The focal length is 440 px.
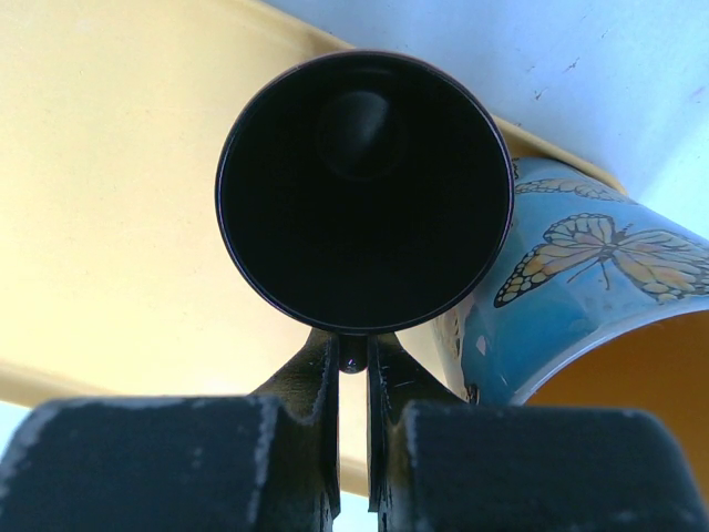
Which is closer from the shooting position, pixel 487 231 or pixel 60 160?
pixel 487 231

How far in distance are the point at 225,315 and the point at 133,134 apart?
9.1cm

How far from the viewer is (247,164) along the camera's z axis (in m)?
0.108

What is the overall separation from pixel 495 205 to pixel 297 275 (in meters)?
0.057

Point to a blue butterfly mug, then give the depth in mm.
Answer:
(576, 288), 93 mm

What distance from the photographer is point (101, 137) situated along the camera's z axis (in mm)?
173

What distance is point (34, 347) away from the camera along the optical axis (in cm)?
21.9

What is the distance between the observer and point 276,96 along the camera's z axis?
0.096 m

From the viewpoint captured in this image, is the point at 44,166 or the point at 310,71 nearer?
the point at 310,71

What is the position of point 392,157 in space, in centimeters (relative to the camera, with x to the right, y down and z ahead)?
(1.3, -4.4, 17.2)

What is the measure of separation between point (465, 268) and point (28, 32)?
0.176m

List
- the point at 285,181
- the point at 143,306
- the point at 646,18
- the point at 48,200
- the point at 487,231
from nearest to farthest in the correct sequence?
1. the point at 487,231
2. the point at 285,181
3. the point at 646,18
4. the point at 48,200
5. the point at 143,306

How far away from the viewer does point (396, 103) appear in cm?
15.7

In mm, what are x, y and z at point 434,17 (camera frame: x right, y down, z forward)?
(28, -93, 159)

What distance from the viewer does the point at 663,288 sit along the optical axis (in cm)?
8.3

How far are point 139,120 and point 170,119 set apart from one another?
0.012 metres

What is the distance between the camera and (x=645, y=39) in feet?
0.539

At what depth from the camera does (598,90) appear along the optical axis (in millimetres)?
172
